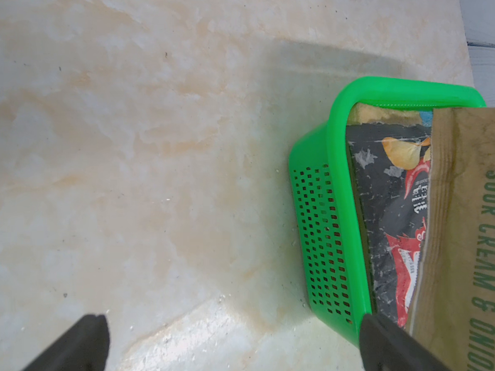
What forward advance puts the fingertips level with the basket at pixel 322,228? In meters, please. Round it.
Approximately 0.14 meters.
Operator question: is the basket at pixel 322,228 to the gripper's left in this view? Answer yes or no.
No.
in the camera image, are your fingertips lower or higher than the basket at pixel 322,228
Lower.
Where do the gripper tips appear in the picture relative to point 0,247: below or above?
Below.
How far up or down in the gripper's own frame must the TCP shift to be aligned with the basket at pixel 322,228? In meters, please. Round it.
Down: 0.08 meters.
